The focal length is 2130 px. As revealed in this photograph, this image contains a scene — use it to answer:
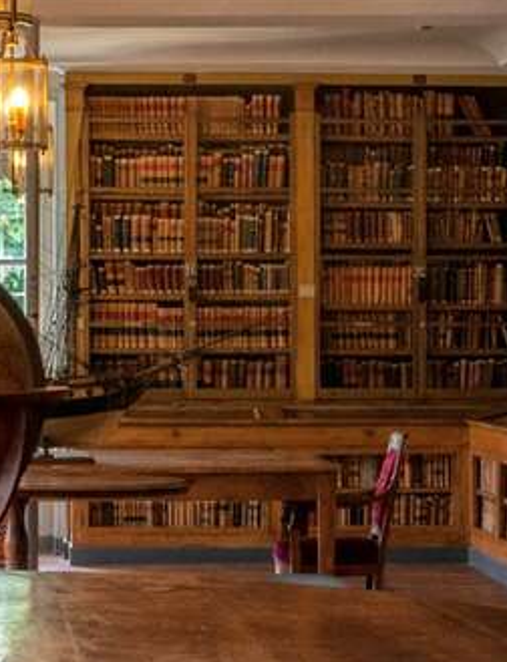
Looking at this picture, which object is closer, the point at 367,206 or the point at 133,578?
the point at 133,578

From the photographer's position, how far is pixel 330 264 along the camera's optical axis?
1363 cm

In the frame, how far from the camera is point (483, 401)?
13.5 meters

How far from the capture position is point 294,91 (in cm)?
1349

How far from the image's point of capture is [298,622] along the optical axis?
286cm

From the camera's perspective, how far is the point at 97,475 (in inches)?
338

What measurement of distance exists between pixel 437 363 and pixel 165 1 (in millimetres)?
3796

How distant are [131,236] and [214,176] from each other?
0.65 metres

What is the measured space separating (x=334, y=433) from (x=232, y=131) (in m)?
2.07

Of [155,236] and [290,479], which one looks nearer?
[290,479]

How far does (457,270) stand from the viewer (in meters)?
13.5

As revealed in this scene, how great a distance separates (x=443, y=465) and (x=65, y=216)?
289 centimetres

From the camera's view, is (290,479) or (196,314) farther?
(196,314)

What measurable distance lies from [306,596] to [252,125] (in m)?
10.4

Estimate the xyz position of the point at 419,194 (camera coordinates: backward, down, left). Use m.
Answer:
(-13.48, -0.87, -1.05)

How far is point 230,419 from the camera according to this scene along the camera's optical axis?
1302 centimetres

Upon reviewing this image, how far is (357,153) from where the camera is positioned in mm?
13646

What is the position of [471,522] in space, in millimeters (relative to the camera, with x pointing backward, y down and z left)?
(-13044, 1174, -1340)

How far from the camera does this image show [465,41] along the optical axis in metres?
12.9

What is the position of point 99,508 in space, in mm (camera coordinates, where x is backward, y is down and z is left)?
(-13265, 1103, 959)

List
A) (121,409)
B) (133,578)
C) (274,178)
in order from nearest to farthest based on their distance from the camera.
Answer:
(133,578) → (121,409) → (274,178)

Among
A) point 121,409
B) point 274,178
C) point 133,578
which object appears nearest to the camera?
point 133,578

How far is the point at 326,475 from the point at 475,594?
3.12 metres
